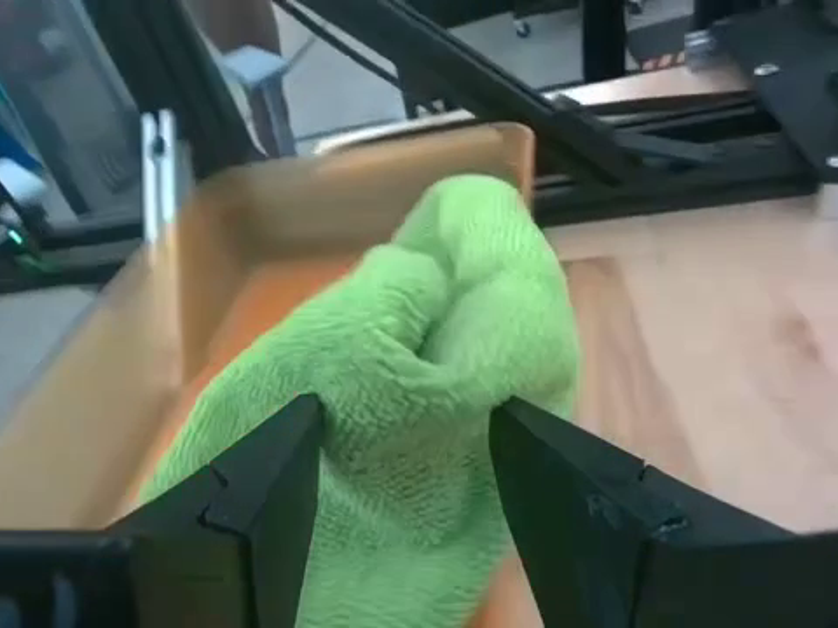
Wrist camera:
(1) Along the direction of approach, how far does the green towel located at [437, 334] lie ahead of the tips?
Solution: 15 millimetres
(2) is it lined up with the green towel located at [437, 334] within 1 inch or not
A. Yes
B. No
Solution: A
